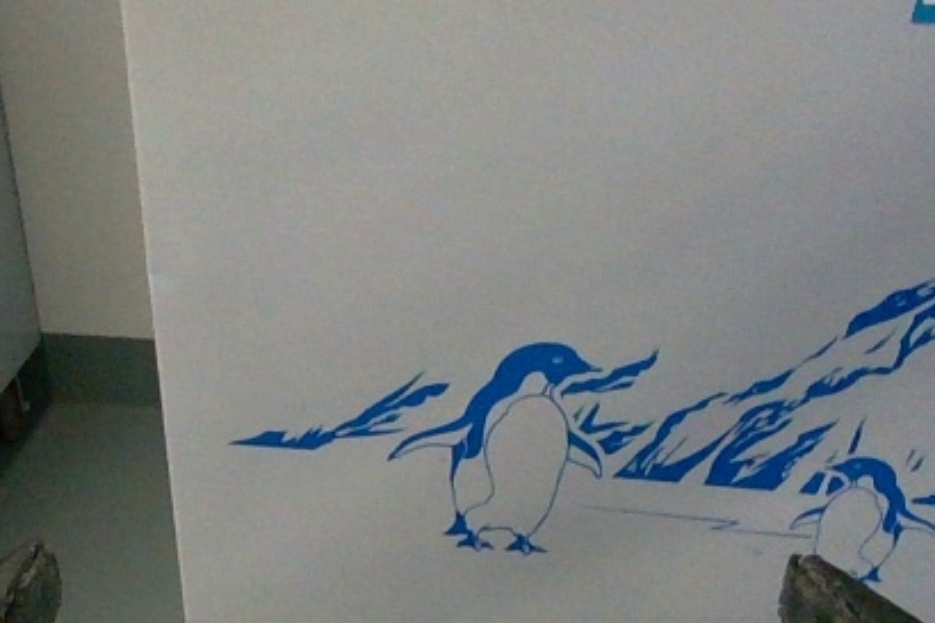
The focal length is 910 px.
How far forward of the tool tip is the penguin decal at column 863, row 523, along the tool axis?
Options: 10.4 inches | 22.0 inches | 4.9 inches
10.4 inches
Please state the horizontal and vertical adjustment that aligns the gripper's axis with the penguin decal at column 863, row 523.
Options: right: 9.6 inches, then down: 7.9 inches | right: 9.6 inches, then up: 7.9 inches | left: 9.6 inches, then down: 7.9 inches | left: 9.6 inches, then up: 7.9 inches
right: 9.6 inches, then down: 7.9 inches
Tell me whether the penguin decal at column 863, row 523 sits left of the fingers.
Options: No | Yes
No
